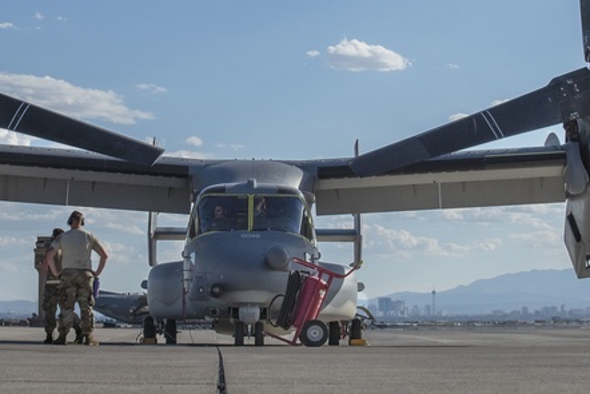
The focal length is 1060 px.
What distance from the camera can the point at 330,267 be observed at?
56.8 feet

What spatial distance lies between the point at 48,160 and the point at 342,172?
19.6 feet

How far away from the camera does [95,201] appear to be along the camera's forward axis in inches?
953

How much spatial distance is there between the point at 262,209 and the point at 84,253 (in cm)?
330

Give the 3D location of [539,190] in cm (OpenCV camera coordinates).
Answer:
(560, -17, 2451)

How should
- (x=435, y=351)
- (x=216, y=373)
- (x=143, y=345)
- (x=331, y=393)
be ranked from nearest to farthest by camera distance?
1. (x=331, y=393)
2. (x=216, y=373)
3. (x=435, y=351)
4. (x=143, y=345)

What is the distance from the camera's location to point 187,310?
57.1ft

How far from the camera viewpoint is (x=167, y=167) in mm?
21563

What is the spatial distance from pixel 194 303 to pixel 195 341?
784cm

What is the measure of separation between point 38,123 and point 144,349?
20.5 ft

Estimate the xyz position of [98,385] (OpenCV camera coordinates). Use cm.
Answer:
(-124, 118, 674)

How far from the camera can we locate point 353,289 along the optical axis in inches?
704

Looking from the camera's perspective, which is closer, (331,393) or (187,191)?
(331,393)

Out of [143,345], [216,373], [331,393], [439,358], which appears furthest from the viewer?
[143,345]

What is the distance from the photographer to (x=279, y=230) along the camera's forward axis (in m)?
17.4

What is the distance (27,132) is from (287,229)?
5.10 m

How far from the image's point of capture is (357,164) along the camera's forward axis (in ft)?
65.2

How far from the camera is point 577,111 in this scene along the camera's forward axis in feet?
62.9

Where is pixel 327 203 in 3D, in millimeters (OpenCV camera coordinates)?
(746, 143, 24518)

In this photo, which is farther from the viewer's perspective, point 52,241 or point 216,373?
point 52,241

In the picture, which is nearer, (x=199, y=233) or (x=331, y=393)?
(x=331, y=393)

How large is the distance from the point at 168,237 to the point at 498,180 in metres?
7.43

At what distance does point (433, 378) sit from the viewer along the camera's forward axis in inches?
305
